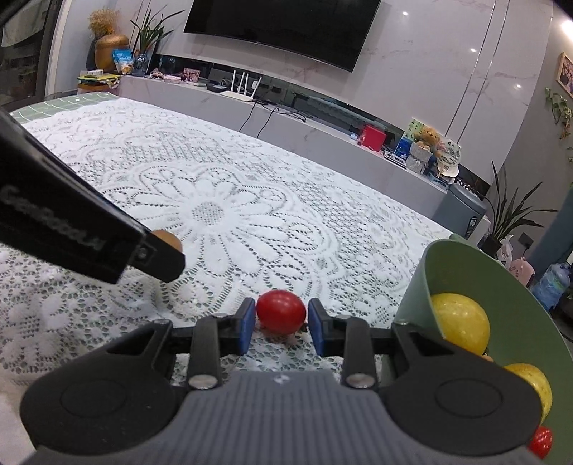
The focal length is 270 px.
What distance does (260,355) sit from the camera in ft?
0.494

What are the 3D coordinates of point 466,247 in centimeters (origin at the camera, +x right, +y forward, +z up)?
(14.8, 17.9, -0.5)

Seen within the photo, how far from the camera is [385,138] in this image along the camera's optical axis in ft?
5.159

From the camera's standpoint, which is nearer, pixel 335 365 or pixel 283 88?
pixel 335 365

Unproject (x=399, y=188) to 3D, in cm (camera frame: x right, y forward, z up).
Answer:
(67.3, 142.3, 30.3)

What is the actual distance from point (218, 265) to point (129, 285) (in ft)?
0.228

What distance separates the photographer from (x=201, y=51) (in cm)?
153.3

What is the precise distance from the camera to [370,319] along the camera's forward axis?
200 millimetres

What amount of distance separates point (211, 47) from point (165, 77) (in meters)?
0.387

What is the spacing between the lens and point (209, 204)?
0.255 meters

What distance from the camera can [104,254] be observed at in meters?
0.063

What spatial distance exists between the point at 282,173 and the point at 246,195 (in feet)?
0.356

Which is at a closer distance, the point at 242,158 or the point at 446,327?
the point at 446,327

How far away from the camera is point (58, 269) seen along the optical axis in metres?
0.137

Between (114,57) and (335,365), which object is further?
(114,57)

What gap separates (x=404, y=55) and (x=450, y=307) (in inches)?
67.60

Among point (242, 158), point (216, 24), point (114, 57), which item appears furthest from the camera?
point (114, 57)

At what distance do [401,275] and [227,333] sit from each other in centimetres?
23.1

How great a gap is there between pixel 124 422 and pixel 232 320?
6.5cm

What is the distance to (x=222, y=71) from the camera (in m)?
1.578

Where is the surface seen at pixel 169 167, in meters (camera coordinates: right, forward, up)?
(-0.138, 0.298, 0.090)

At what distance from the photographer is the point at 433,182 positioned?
1391 millimetres

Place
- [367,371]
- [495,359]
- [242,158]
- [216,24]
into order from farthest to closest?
1. [216,24]
2. [242,158]
3. [495,359]
4. [367,371]
